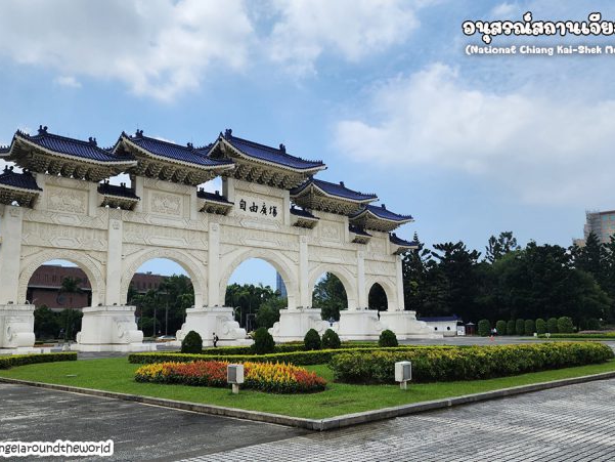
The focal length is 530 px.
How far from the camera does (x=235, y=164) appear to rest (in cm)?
3128

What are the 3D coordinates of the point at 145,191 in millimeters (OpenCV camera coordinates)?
(-8802, -2170, 28291)

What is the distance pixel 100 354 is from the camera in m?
23.5

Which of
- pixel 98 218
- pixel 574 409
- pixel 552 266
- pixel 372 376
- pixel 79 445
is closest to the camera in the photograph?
pixel 79 445

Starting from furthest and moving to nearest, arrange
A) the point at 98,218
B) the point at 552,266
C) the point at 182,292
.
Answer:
1. the point at 182,292
2. the point at 552,266
3. the point at 98,218

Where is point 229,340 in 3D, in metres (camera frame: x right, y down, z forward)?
(-4.33, 6.08, 29.04)

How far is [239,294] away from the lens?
7540 centimetres

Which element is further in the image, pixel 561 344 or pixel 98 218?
pixel 98 218

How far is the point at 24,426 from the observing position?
755 cm

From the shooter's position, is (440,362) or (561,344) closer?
(440,362)

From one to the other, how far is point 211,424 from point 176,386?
404cm

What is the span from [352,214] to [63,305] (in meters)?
43.6

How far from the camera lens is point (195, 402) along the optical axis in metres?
9.23

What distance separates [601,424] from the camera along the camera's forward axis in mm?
7761

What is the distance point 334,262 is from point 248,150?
1041 centimetres

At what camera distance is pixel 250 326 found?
79620mm

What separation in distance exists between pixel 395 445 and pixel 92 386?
26.1ft

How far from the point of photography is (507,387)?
11.1m

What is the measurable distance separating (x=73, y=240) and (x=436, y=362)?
19.8 m

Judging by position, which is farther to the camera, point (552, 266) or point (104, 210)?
point (552, 266)

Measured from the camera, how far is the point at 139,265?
27.5 meters

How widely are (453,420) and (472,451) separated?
2015mm

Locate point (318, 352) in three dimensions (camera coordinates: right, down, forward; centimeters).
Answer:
(37, 406, 1754)
